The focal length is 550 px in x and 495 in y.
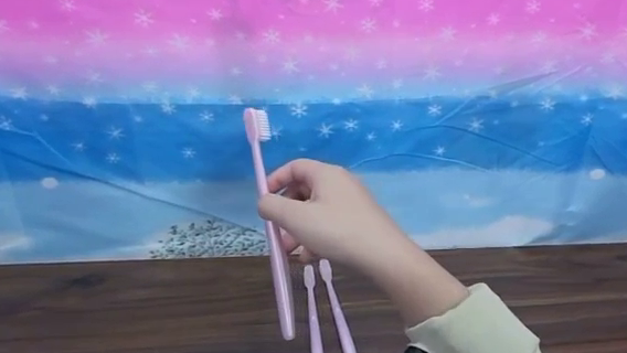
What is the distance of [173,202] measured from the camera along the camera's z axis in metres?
0.636

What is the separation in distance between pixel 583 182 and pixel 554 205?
0.154 ft

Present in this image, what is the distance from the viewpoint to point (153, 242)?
0.663 meters

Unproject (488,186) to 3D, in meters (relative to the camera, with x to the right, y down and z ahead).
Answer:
(0.214, 0.014, 0.660)

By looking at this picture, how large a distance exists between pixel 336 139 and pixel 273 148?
0.070 meters

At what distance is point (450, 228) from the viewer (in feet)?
2.310

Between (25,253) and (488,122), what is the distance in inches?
22.09

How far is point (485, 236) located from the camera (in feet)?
2.336

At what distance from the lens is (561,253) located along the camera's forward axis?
2.258 feet

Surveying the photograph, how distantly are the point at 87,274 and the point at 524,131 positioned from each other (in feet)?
1.766

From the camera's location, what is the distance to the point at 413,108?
0.604 meters

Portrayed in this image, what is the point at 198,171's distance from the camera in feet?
2.024

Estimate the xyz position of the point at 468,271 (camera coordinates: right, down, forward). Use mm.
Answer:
(186, 127, 648)

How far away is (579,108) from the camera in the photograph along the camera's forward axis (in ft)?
2.038

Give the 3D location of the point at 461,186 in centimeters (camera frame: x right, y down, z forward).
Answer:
(18.0, 1.4, 65.8)

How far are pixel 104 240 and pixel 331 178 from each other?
39.9 centimetres

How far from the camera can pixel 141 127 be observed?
58.6cm
